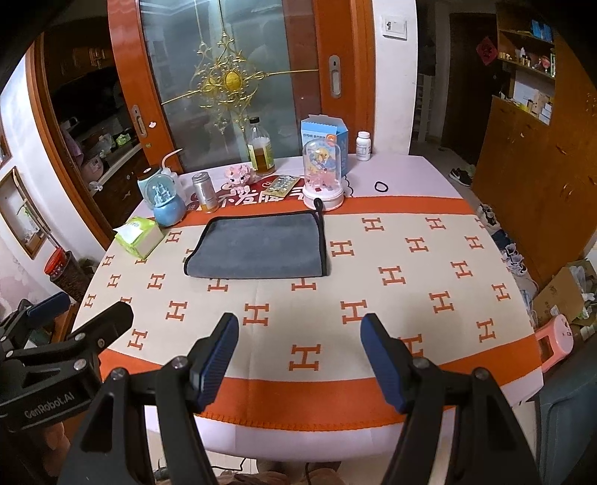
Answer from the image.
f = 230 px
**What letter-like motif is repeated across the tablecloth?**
An orange letter H

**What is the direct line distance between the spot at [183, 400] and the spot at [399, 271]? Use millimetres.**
Estimated: 437 millimeters.

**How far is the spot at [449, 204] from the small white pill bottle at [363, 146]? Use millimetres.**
Looks like 349 millimeters.

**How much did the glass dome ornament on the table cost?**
I can't tell its price from the photo.

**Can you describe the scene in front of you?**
I see a table in a home, covered with a cream and orange cloth, with a dark grey fabric item lying on it and a row of small items such as bottles, a tissue pack and a dome ornament towards the back. Behind it is a wood-framed glass door with a gold decoration, with a kitchen area to the left and wooden cabinets and shoes to the right. Black gripper fingers are visible at the bottom of the view.

